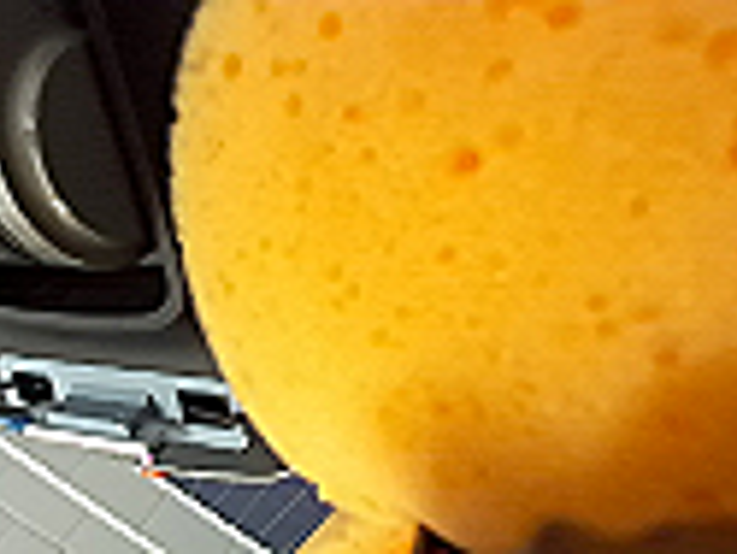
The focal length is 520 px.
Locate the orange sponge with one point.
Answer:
(545,268)

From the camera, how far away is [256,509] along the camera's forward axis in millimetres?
1031

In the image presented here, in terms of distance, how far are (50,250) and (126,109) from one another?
7.7 centimetres

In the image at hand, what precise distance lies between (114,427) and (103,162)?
0.196 metres

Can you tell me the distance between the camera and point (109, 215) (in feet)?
0.870

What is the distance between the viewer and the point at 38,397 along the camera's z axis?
0.416m

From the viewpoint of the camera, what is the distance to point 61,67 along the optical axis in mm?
234

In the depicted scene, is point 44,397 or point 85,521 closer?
point 44,397

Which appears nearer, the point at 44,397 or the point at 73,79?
the point at 73,79

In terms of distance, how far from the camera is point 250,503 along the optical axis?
40.58 inches

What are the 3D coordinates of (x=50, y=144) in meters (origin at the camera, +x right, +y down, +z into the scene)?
(-0.140, -0.059, 0.234)

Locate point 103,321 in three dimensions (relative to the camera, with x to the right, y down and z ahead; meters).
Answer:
(-0.169, 0.028, 0.336)

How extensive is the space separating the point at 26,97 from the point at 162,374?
19.9 cm

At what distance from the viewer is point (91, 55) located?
9.63 inches

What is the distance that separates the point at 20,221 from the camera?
238mm

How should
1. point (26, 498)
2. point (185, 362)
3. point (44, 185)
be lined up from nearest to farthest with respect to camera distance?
point (44, 185) < point (185, 362) < point (26, 498)

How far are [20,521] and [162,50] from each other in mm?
1006

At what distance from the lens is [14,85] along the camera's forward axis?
22.2 cm
